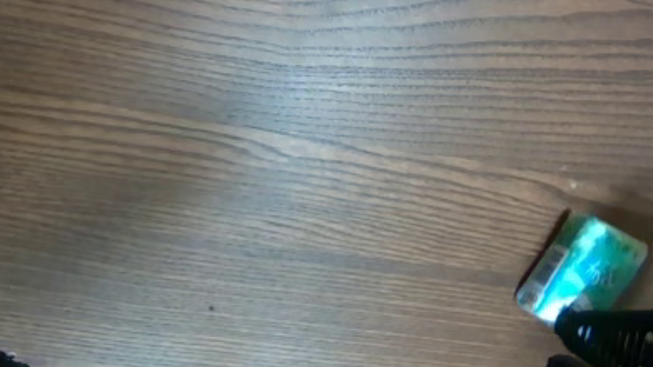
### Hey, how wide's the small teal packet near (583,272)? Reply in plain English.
I'd say 5.7 centimeters.

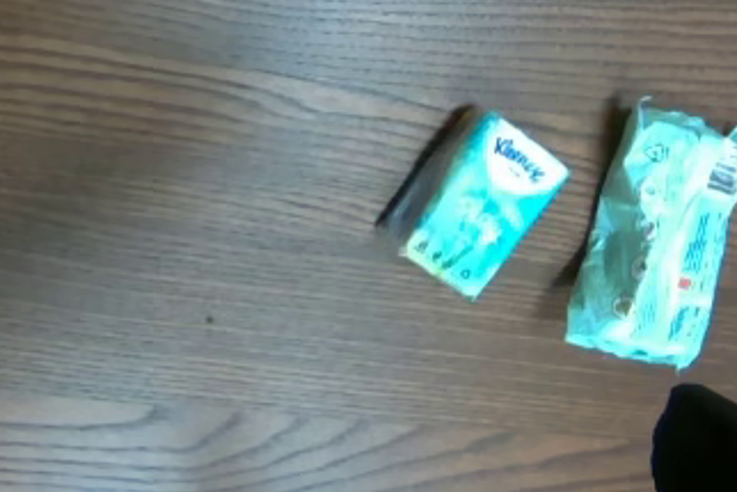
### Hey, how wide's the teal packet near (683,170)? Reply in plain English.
I'd say 6.1 centimeters.

